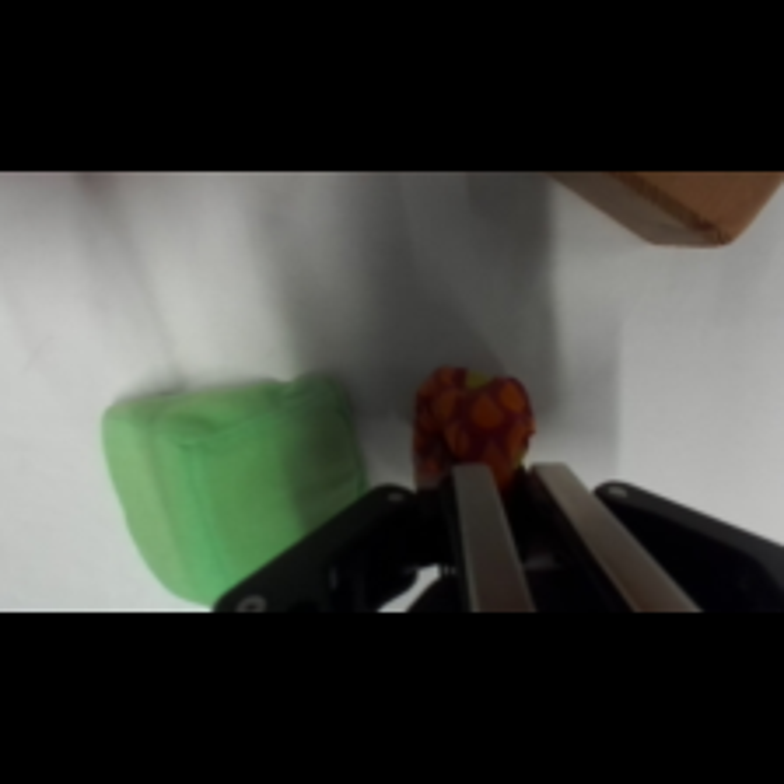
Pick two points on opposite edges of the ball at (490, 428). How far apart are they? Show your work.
Real size ≈ 3.9 cm
Edges: (414, 425), (533, 430)
Size in pixels = √((533 − 414)² + (430 − 425)²) = 119 px
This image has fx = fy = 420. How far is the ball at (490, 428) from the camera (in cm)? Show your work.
Depth = focal length × real size ÷ size in pixels = 420 × 3.9 ÷ 119 = 13.8 cm
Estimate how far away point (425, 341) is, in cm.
16.6
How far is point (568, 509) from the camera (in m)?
0.095
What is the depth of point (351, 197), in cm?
14.9
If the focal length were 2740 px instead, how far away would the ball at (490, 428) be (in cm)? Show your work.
Depth = focal length × real size ÷ size in pixels = 2740 × 3.9 ÷ 119 = 89.8 cm
